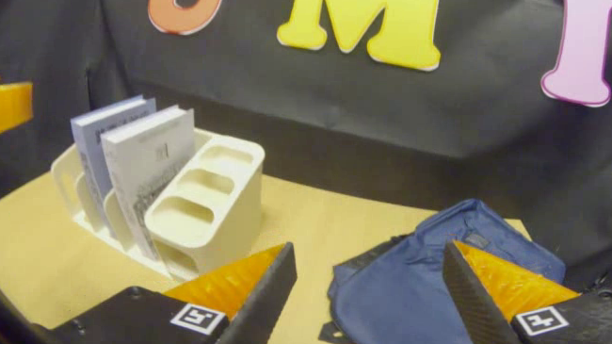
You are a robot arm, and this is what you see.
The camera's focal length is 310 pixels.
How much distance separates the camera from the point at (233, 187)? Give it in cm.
44.0
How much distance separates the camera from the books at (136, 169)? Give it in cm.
36.1
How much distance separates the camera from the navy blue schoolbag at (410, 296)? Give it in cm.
40.3
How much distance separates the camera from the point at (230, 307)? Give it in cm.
9.2
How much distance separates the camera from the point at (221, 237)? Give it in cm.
38.2
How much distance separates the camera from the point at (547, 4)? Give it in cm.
36.8
